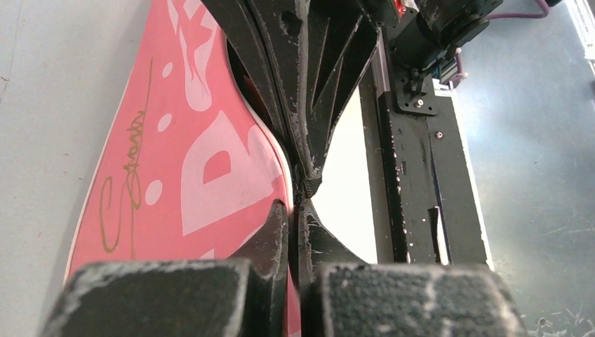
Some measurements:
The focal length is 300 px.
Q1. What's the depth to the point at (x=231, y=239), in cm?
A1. Approx. 15.8 cm

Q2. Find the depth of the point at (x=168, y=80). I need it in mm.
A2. Approx. 255 mm

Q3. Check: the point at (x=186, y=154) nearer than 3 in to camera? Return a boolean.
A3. False

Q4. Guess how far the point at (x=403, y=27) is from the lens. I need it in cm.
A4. Approx. 45.6 cm

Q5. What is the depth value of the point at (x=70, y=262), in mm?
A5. Approx. 262 mm

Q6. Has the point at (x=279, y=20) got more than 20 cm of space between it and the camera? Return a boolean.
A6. False

